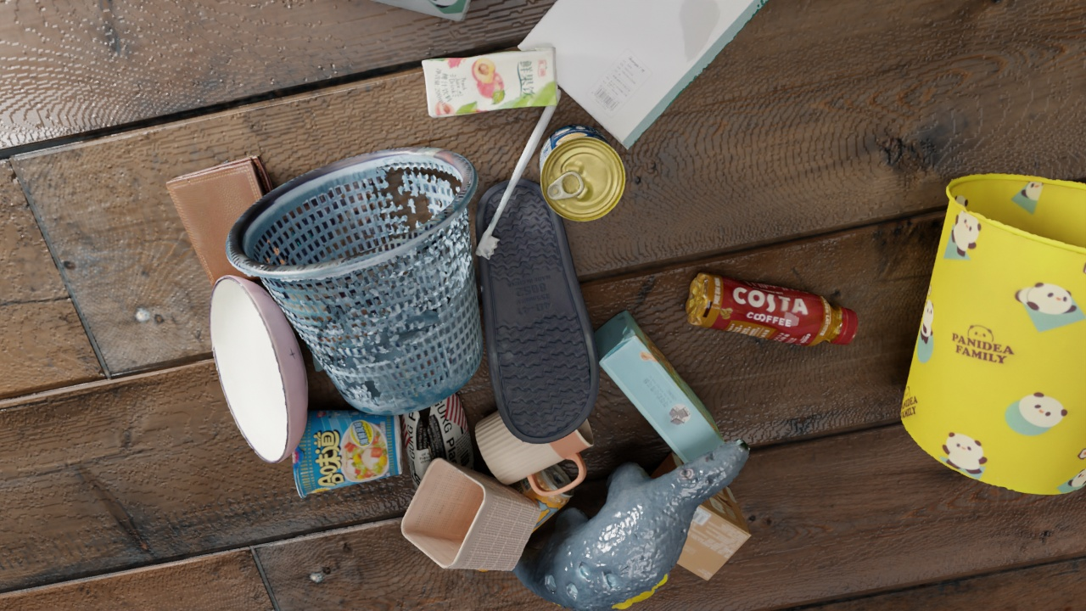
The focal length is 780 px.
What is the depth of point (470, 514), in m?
0.785
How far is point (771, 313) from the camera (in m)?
0.796
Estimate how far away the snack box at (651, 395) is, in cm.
84.5
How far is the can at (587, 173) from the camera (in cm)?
73.7
